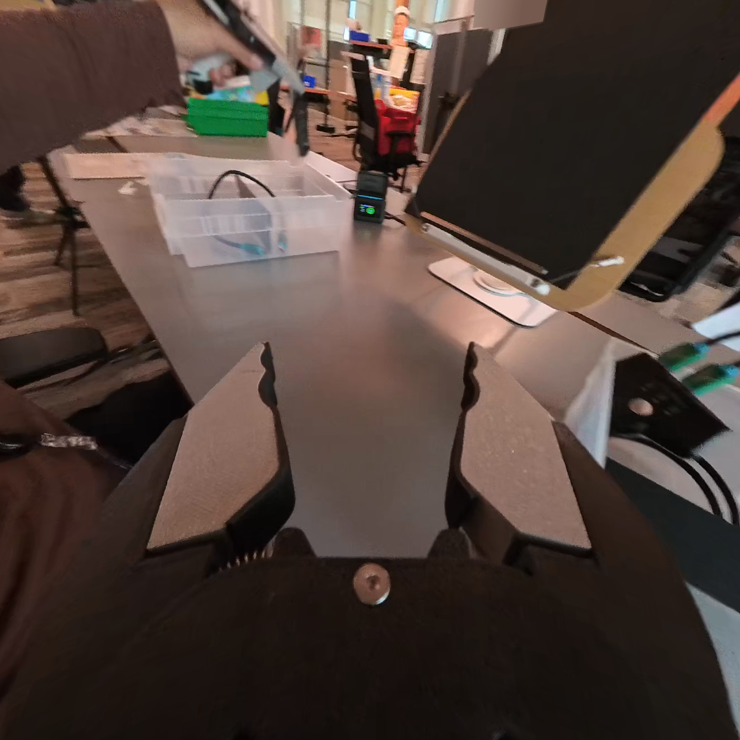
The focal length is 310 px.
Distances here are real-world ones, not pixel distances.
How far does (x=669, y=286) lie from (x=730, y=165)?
1.651 feet

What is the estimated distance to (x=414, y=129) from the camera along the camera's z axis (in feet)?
8.073

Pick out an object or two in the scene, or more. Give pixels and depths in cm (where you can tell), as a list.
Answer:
- clear plastic bin (588, 400)
- bare grey table (360, 320): 45.4 cm
- black box-shaped HDMI switch (656, 404): 27.4 cm

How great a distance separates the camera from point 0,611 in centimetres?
20.1

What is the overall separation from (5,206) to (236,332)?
276.5 cm

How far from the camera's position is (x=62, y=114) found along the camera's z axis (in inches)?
13.10

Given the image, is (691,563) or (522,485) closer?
(522,485)

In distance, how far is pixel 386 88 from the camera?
2.746 m

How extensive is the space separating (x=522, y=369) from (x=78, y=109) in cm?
60.6

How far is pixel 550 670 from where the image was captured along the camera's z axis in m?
0.041

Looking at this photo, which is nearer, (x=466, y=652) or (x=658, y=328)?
(x=466, y=652)

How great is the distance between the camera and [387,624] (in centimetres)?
4.5

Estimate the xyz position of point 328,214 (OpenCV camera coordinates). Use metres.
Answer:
(-0.071, -0.269, 0.538)

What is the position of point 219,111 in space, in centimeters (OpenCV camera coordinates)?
(-53.4, -92.0, 110.4)

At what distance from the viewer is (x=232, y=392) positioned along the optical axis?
98 mm

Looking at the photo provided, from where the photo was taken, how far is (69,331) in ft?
1.456

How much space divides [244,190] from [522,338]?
1.855 feet

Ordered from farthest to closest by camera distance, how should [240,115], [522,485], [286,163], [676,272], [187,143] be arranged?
1. [676,272]
2. [240,115]
3. [187,143]
4. [286,163]
5. [522,485]
